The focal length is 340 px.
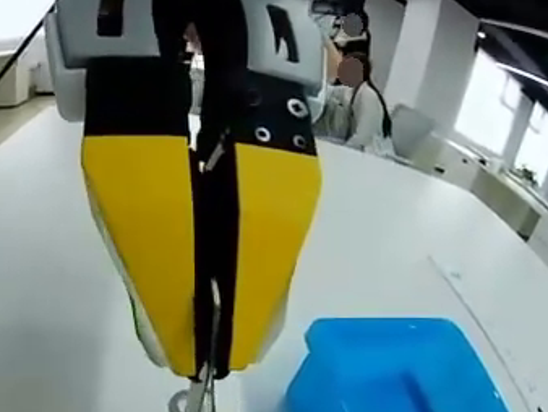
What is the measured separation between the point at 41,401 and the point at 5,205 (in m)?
0.22

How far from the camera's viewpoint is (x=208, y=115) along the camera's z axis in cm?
8.4

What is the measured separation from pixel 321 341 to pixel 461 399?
0.12m

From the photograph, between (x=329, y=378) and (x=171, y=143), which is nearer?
(x=171, y=143)

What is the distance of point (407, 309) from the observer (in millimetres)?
290

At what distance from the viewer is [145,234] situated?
60 millimetres

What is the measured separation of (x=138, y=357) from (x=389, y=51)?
490.4cm

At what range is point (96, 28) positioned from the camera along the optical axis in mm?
66

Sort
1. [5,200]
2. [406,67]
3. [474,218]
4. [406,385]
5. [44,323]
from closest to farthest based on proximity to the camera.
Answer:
[44,323], [406,385], [5,200], [474,218], [406,67]

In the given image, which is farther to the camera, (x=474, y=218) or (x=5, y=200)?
(x=474, y=218)

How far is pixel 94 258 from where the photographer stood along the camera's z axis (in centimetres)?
22.3

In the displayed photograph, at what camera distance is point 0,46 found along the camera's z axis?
2.97 m

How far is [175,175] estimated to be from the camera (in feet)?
0.21

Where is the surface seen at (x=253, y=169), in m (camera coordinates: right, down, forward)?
(-0.004, -0.008, 0.072)

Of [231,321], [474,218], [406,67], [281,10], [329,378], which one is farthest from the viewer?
[406,67]

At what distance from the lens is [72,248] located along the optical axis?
0.738 feet

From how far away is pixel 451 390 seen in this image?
0.590ft

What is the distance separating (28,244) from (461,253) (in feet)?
1.77

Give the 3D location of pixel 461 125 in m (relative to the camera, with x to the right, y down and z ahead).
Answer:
(2.657, -1.244, 4.249)

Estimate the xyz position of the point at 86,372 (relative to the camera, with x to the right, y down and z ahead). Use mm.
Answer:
(-96, 84, 142)

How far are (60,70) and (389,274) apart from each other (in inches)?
13.01

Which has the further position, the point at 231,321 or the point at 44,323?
the point at 44,323

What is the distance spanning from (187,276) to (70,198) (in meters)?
0.28
